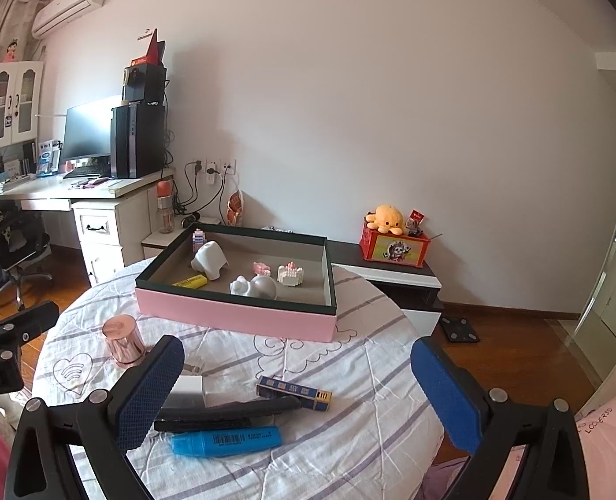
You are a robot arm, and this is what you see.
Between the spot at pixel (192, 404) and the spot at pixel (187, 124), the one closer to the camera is the spot at pixel (192, 404).
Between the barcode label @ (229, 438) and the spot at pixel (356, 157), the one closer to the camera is the barcode label @ (229, 438).
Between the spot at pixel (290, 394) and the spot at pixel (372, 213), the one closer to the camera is the spot at pixel (290, 394).
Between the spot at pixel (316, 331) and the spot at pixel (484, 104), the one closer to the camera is the spot at pixel (316, 331).
